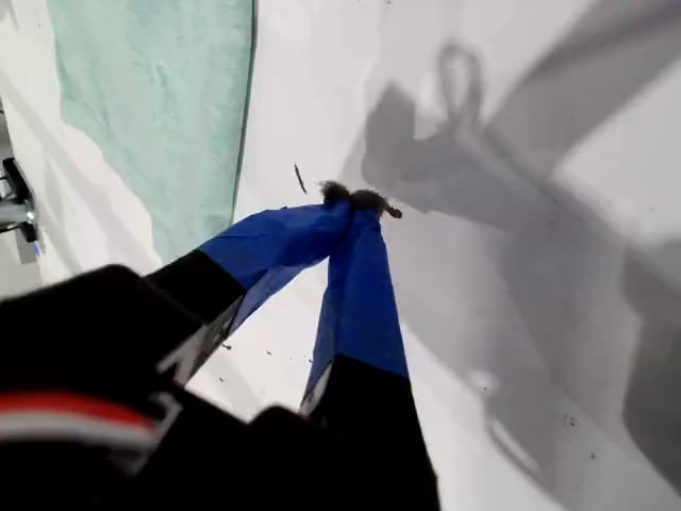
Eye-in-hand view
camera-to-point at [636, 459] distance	14.2 centimeters
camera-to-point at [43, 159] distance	47.0 centimeters
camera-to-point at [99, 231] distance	41.5 centimeters
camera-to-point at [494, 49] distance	13.7 centimeters
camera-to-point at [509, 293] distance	15.6 centimeters
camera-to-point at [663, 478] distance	13.8 centimeters
